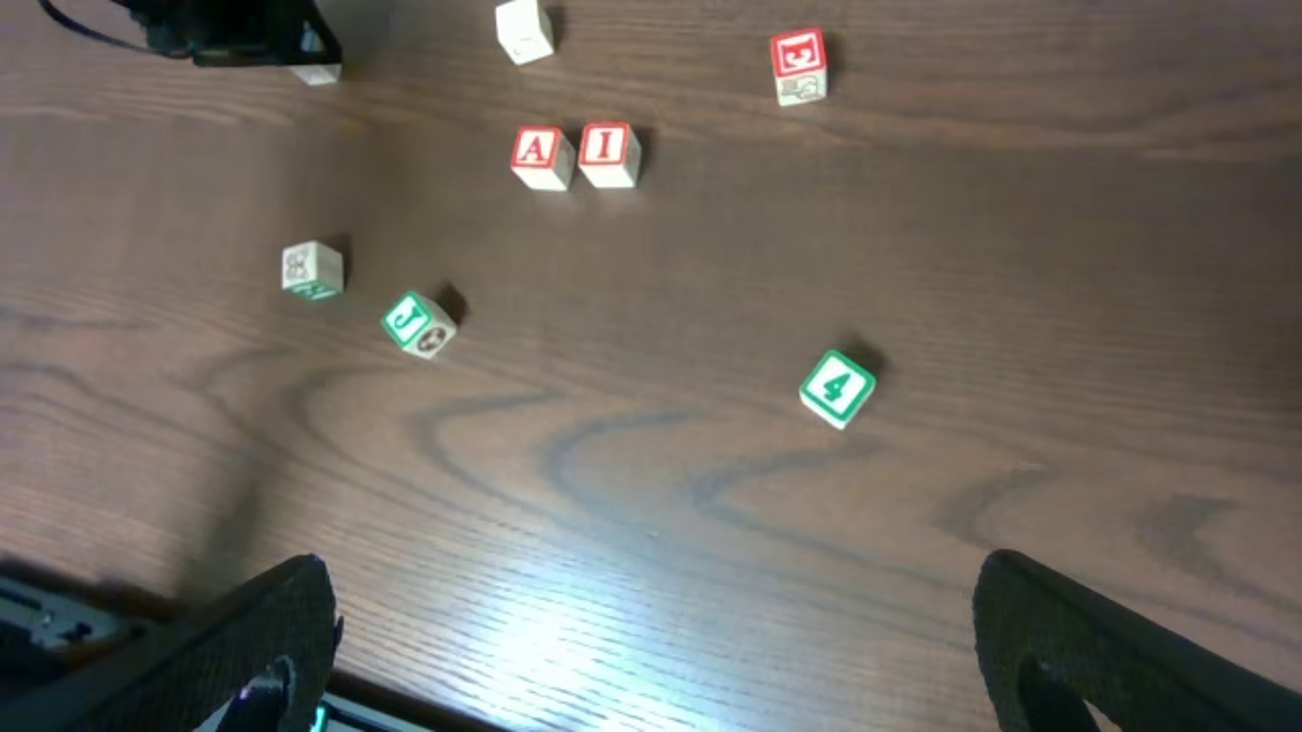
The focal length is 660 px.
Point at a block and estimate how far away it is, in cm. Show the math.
Location: (839, 387)
Edge pixels: (817, 414), (855, 364)
Apparent span = sqrt((855 - 817)**2 + (414 - 364)**2) = 63 px
Actual span ~ 3.3 cm
Depth = focal length * actual span / apparent span = 660 * 3.3 / 63 = 34.6 cm
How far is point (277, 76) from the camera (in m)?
0.55
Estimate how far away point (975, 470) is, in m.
0.35
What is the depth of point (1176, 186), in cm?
35.0
